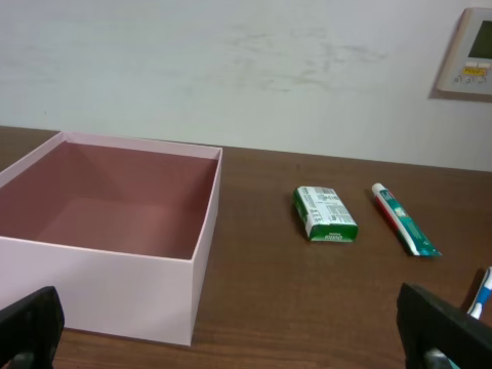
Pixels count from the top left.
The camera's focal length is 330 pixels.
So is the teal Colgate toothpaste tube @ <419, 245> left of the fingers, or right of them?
Right.
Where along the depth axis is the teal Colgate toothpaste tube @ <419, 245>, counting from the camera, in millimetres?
388 millimetres.
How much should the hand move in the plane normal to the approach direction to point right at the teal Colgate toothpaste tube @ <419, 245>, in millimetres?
232 millimetres to the right, 156 millimetres down.
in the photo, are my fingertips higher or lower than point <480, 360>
Higher.
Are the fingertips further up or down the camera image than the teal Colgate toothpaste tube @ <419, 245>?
Down.
